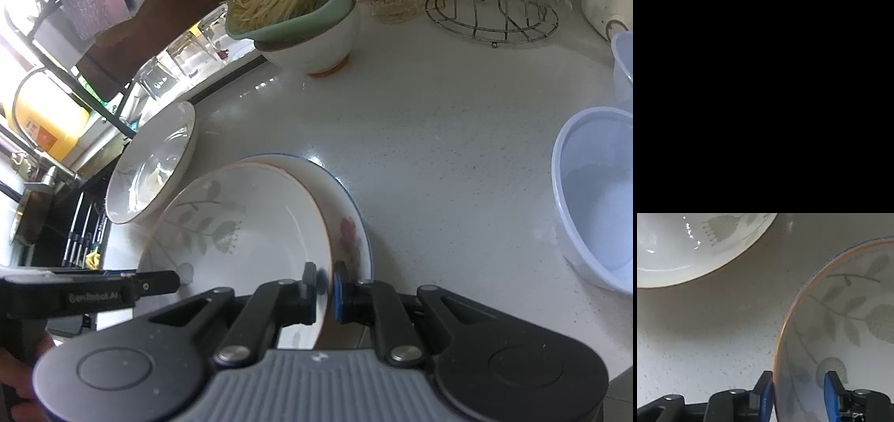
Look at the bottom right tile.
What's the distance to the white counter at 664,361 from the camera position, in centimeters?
About 20.3 cm
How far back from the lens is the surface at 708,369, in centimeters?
About 20.1 cm
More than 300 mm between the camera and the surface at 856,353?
No
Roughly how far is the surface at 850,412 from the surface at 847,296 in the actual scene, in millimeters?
About 97 mm
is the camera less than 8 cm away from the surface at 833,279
No
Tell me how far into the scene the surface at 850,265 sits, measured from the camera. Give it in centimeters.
About 17.9 cm
